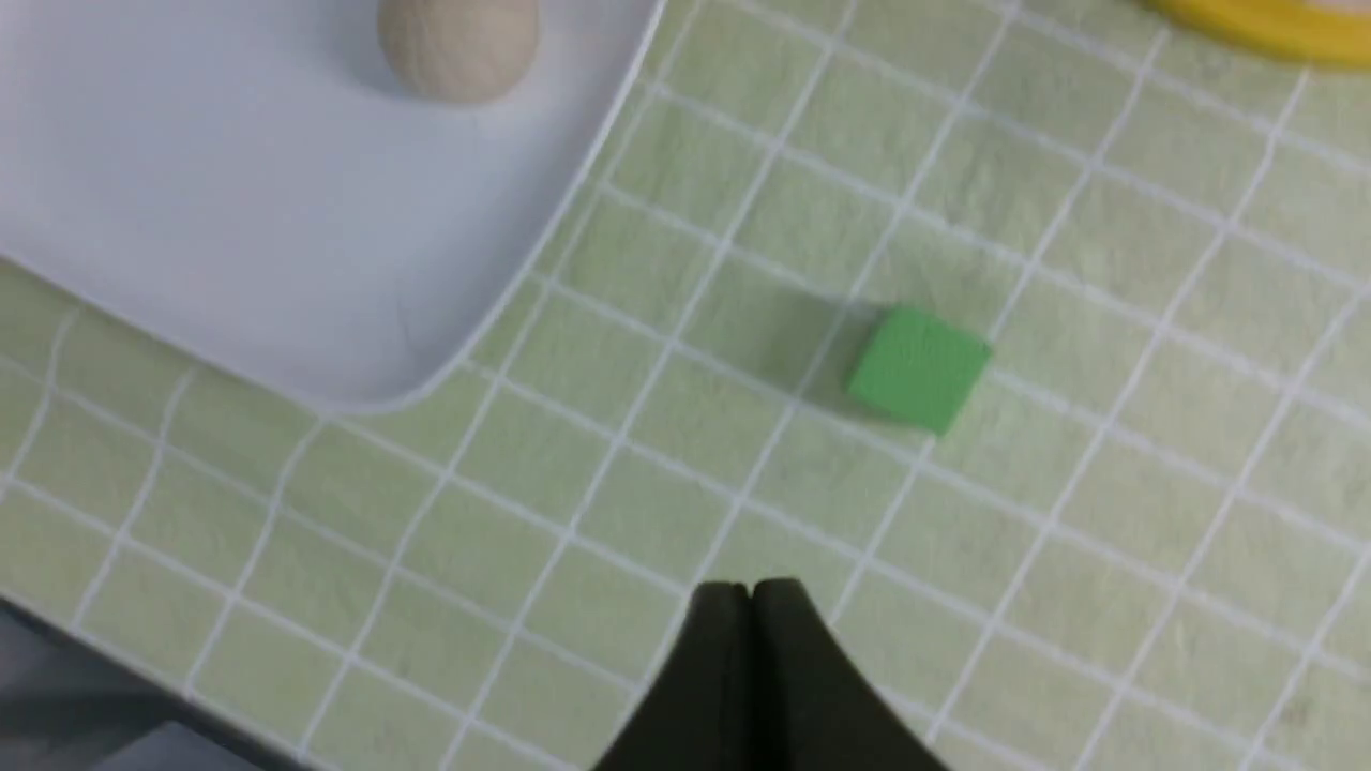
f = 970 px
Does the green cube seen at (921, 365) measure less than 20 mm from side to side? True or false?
false
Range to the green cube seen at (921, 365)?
Roughly 308 mm.
